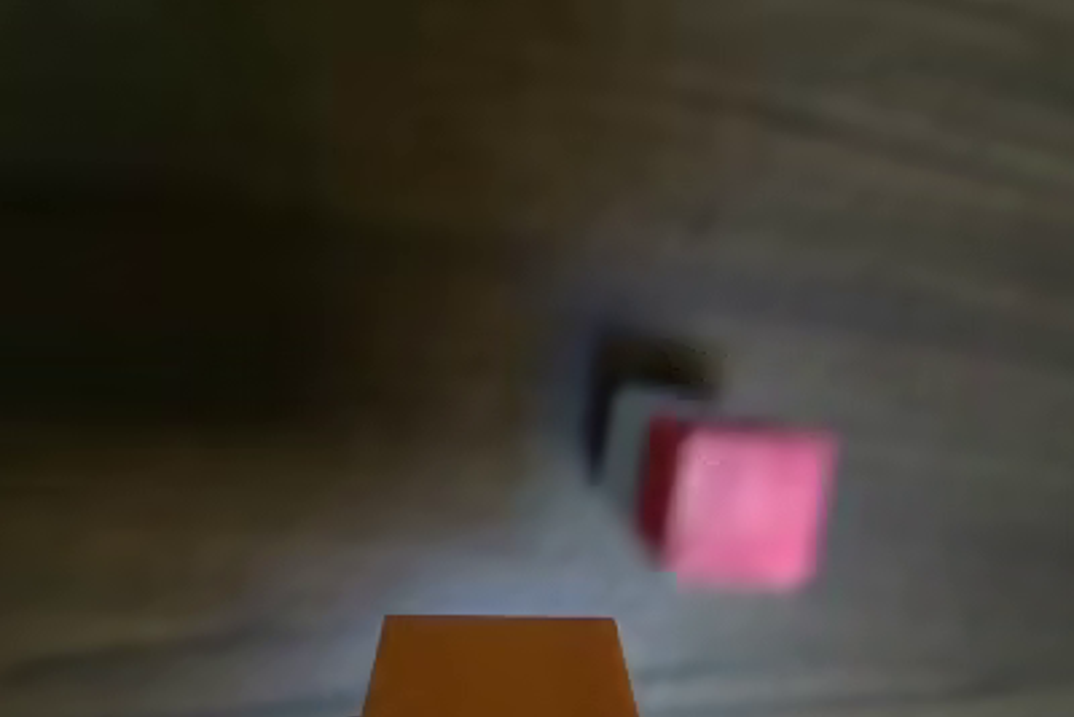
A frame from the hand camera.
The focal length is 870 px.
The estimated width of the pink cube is 3 centimeters.
